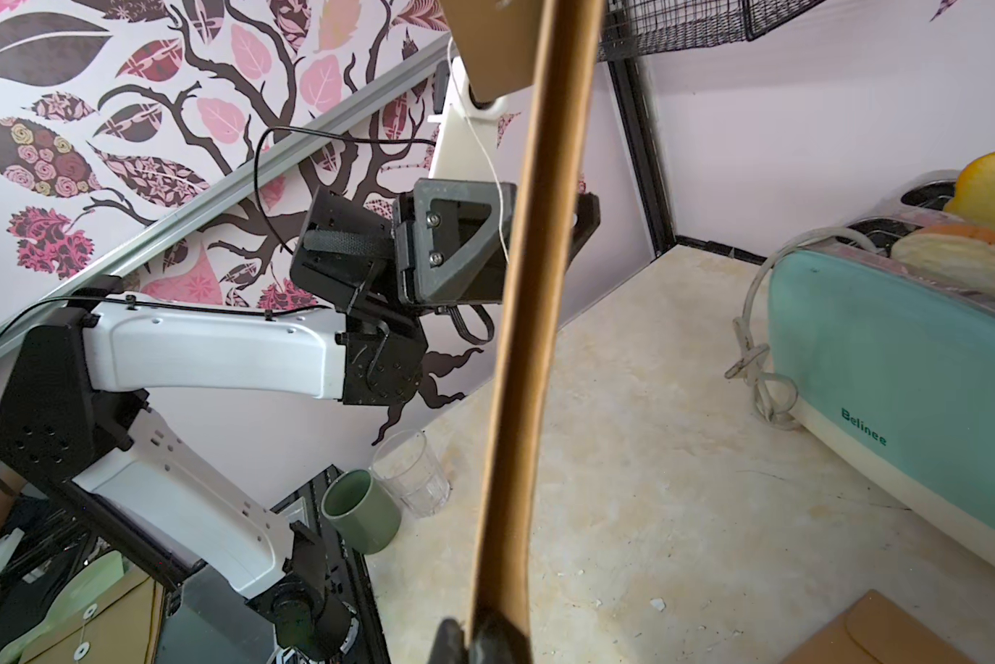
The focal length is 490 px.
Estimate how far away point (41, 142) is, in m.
0.575
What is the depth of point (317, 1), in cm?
62.6
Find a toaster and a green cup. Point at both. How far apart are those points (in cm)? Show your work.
Toaster: pixel (915, 401), depth ≈ 37.3 cm
Green cup: pixel (360, 512), depth ≈ 62.8 cm
Gap across the image ≈ 50.2 cm
Depth gap = 62.8 - 37.3 = 25.5 cm
Total distance = √(gap across the image² + depth gap²) = √(50.2² + 25.5²) = 56.3 cm
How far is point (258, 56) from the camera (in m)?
0.622
